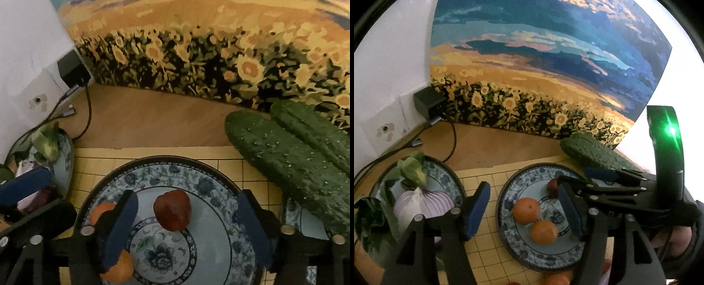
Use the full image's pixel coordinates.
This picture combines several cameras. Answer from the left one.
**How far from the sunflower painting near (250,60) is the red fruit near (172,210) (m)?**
Roughly 0.144 m in a straight line.

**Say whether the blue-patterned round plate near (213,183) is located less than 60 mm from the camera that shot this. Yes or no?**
No

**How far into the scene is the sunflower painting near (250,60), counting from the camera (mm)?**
Depth: 150 mm.

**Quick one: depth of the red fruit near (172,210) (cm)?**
It's about 13.1 cm away.

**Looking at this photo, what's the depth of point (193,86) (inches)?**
I'd say 8.7 in.

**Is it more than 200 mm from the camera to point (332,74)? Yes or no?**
No

